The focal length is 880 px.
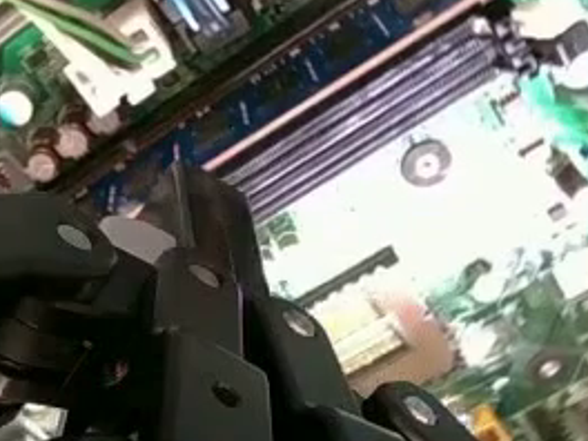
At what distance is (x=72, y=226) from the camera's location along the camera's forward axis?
0.379ft

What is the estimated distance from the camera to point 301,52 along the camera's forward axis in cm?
18.1

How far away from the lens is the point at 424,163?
214mm

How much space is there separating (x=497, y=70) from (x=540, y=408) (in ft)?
0.351

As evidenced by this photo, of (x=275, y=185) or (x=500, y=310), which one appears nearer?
(x=275, y=185)

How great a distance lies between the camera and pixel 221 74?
189mm

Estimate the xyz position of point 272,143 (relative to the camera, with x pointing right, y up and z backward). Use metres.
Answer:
(-0.005, 0.017, -0.199)

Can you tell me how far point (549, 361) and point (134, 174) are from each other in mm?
132

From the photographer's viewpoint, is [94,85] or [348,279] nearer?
[94,85]

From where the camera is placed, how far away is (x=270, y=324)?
122 mm

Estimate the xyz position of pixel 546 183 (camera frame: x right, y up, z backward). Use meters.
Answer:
(0.060, 0.009, -0.223)

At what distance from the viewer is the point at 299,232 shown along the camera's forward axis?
8.57 inches

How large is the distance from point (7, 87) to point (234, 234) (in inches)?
2.89

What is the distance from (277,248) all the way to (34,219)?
113 mm

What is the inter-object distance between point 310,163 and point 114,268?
0.092m

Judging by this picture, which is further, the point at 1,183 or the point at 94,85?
the point at 1,183

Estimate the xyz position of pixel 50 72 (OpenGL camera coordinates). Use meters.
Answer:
(-0.053, 0.032, -0.188)

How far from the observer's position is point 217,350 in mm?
98

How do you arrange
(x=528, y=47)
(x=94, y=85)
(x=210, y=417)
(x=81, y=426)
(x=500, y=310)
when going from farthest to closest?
(x=500, y=310), (x=528, y=47), (x=94, y=85), (x=81, y=426), (x=210, y=417)

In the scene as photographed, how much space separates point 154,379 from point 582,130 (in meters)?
0.154

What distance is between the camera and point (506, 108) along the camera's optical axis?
0.210m

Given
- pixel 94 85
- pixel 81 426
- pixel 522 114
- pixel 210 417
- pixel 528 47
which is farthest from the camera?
pixel 522 114

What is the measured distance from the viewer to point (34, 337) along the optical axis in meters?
0.105
